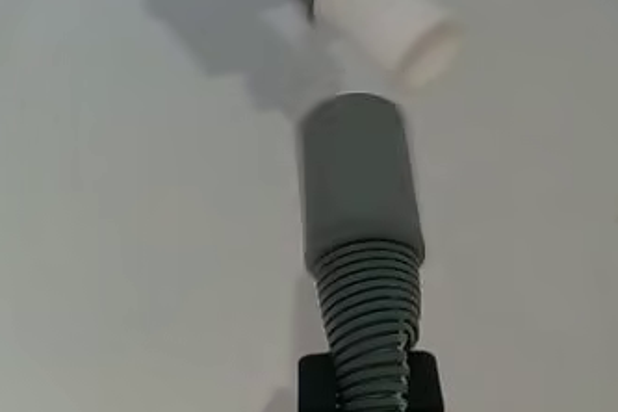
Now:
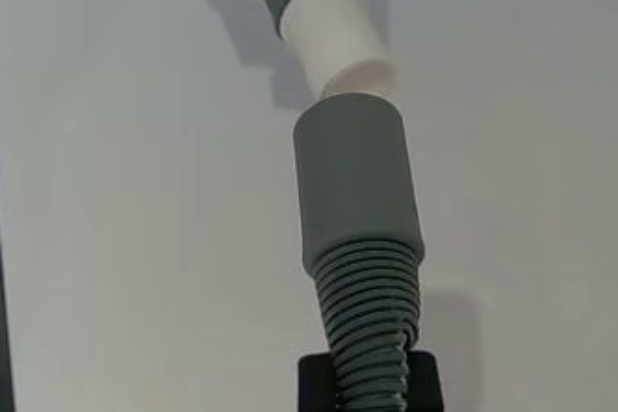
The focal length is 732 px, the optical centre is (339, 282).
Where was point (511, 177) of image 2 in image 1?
hidden
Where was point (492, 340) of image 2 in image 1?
hidden
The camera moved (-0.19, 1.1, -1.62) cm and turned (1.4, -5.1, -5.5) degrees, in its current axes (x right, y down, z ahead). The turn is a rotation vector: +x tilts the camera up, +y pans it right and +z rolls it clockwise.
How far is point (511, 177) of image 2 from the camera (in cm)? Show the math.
Match in image 1: hidden, so can't triangulate
Estimated depth ≈ 36.0 cm
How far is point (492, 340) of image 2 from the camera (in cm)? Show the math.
Match in image 1: hidden, so can't triangulate
Estimated depth ≈ 31.7 cm
